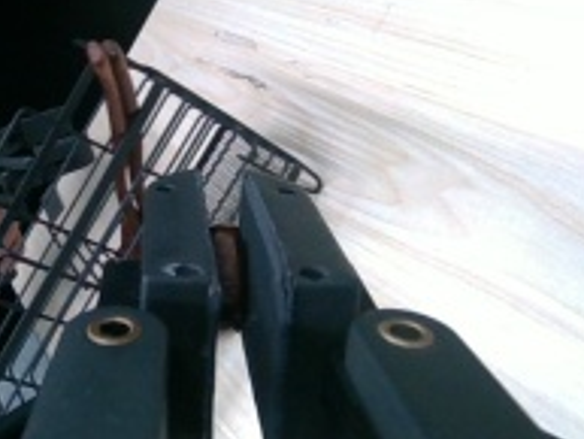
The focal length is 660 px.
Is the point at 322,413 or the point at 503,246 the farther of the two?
the point at 503,246

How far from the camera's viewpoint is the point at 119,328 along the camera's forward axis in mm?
72

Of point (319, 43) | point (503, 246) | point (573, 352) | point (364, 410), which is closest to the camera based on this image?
point (364, 410)

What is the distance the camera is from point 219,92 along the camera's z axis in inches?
18.84

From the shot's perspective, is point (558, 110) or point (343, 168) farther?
point (343, 168)

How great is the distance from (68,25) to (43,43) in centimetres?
5.3

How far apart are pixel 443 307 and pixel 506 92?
105 millimetres

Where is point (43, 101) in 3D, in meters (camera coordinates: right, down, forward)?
(-0.442, -0.211, 1.115)

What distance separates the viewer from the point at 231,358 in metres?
0.39

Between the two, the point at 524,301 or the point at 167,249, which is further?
the point at 524,301

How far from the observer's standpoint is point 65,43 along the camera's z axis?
1.09 m

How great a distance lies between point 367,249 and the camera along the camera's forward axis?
35.1 cm

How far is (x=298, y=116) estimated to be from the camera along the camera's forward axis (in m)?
0.42

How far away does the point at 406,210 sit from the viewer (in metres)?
0.34

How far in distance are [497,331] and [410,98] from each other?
132mm

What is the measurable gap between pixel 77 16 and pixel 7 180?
75.7cm

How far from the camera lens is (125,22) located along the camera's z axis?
1131mm

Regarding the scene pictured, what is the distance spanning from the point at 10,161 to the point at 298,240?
0.40 m

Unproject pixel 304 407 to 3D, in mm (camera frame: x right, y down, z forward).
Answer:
(1, 22, 82)

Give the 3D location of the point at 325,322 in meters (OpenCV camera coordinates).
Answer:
(0.003, 0.012, 0.079)

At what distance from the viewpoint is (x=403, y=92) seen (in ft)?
1.22

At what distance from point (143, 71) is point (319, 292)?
0.25m

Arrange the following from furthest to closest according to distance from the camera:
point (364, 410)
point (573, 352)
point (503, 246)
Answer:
point (503, 246), point (573, 352), point (364, 410)
